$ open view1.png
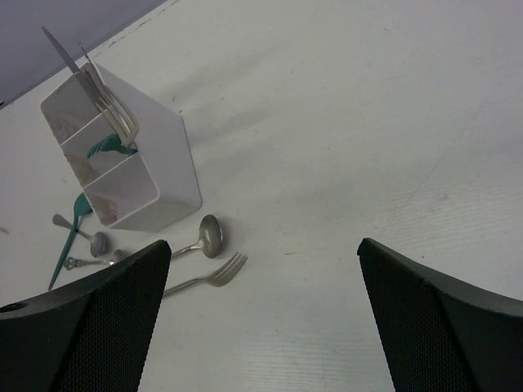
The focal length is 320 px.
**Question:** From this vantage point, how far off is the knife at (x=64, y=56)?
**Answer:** approx. 273 mm

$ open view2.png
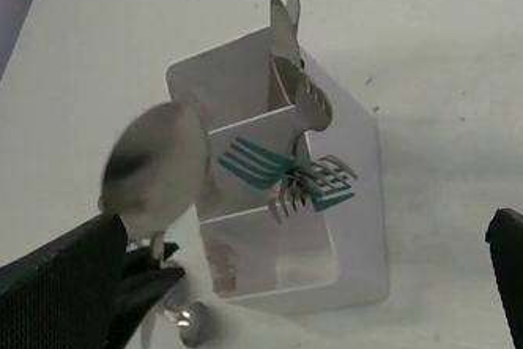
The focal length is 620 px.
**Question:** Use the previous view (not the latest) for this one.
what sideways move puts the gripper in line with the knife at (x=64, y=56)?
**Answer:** 174 mm to the left

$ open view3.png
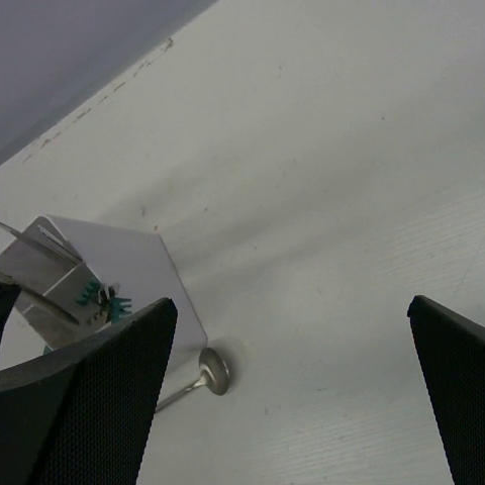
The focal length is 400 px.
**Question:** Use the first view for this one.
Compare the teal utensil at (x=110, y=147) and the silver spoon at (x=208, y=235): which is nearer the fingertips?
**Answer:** the silver spoon

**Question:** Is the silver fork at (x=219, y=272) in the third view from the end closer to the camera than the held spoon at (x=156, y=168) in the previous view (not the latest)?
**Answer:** no

